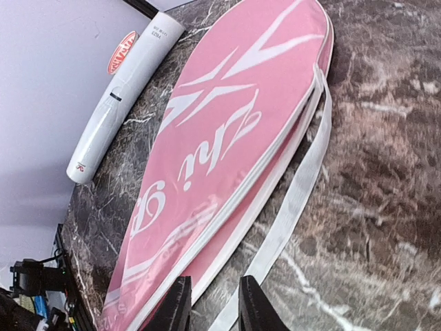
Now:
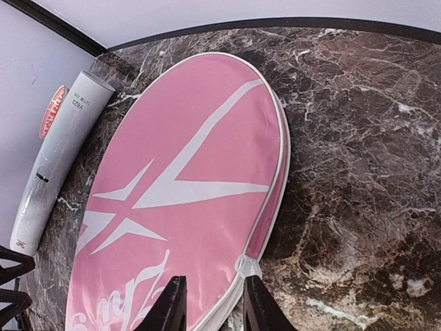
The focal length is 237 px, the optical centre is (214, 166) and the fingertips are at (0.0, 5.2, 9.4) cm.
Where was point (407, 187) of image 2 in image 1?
[406, 37]
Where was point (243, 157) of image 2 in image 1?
[306, 25]
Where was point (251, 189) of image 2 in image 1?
[314, 37]
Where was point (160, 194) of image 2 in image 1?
[247, 62]
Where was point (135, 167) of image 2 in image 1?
[221, 56]
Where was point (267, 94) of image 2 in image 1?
[314, 1]
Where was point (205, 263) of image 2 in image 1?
[289, 79]
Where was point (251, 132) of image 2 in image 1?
[308, 15]
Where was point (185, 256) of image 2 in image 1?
[272, 85]
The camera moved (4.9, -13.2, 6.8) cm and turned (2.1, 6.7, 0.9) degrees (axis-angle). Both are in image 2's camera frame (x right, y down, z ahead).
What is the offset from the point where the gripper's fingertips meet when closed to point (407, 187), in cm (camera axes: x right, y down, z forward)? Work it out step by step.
Same point in image 1: (406, 37)
Lens distortion: too large to triangulate
Estimated depth ≈ 10.7 cm
Right of the camera ≈ 11.4 cm
Down from the camera ≈ 1.3 cm
Offset = (right, down, depth) - fingertips = (11.4, 1.3, 10.7) - (0.0, 5.2, 9.4) = (11.4, -3.9, 1.3) cm
Between the fingers? no
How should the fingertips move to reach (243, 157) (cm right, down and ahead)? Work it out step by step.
Same point in image 1: (306, 25)
Lens distortion: too large to triangulate
Estimated depth ≈ 14.8 cm
Right of the camera = (x - centre x) * depth / focal length = (243 - 214) * 14.8 / 237 = 1.8 cm
Down from the camera = (y - centre y) * depth / focal length = (157 - 166) * 14.8 / 237 = -0.6 cm
Offset = (right, down, depth) - fingertips = (1.8, -0.6, 14.8) - (0.0, 5.2, 9.4) = (1.8, -5.8, 5.4) cm
Between the fingers? no
